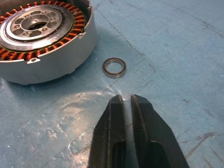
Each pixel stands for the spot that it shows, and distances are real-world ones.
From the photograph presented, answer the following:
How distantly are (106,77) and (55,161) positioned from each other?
0.07 metres

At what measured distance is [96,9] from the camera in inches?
6.79

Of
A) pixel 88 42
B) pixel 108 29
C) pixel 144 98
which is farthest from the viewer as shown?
pixel 108 29

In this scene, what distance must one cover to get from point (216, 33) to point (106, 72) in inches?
5.19

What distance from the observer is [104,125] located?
68mm

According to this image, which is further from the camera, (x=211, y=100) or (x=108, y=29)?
(x=108, y=29)

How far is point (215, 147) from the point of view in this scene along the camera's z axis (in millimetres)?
88

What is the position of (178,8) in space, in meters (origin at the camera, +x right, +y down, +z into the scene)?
(0.088, -0.099, 0.177)

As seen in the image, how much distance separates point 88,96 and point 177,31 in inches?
4.73

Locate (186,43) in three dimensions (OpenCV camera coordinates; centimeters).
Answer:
(7.8, -4.3, 14.1)

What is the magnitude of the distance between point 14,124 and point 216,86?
0.525ft

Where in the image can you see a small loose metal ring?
(115, 67)

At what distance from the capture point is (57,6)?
12.9 centimetres

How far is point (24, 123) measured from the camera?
99mm

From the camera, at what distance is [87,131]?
96 millimetres

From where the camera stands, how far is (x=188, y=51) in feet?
0.44

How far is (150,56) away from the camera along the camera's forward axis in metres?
0.13

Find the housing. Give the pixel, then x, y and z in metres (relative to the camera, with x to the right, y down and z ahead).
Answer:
(38, 34), at (-0.059, -0.041, 0.112)

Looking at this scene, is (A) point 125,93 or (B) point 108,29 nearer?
(A) point 125,93
